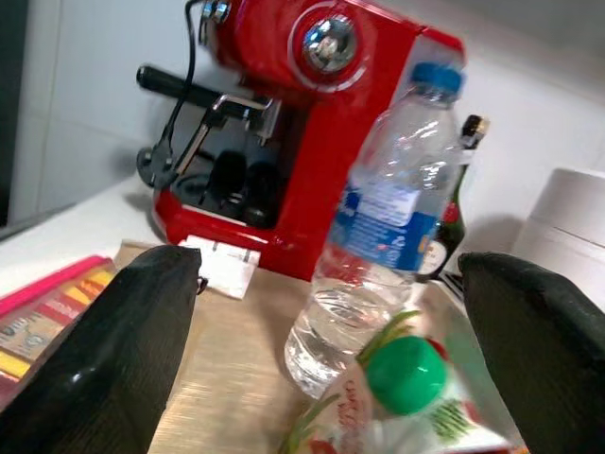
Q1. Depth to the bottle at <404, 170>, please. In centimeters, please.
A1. roughly 21.4cm

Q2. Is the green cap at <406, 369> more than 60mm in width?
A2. nope

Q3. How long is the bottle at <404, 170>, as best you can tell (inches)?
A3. roughly 8.6in

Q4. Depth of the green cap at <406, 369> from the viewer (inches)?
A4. roughly 5.6in

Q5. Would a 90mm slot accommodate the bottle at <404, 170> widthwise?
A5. yep

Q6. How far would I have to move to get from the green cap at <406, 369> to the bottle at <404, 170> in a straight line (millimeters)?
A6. roughly 112mm

